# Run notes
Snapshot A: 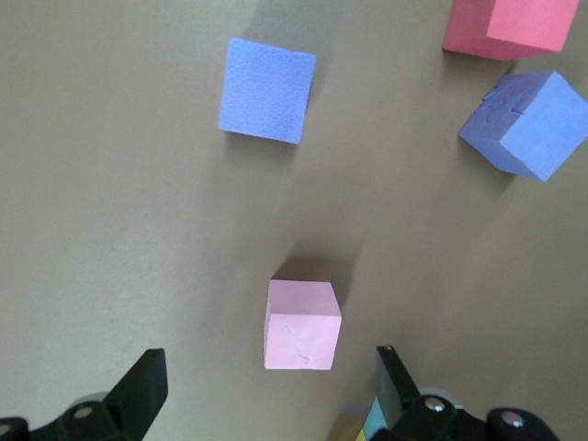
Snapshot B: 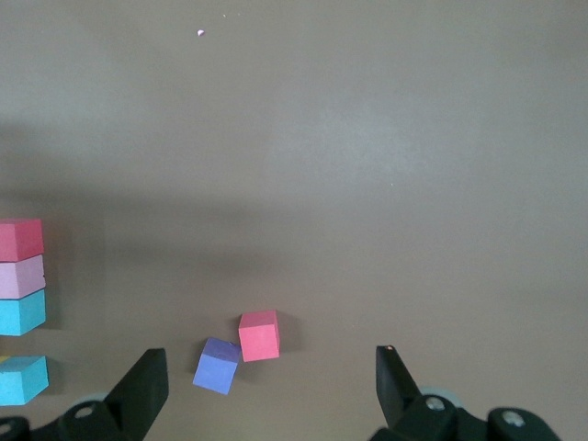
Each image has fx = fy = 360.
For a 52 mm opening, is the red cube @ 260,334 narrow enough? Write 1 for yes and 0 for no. 0
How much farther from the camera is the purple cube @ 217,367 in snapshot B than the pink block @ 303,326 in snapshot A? 275 mm
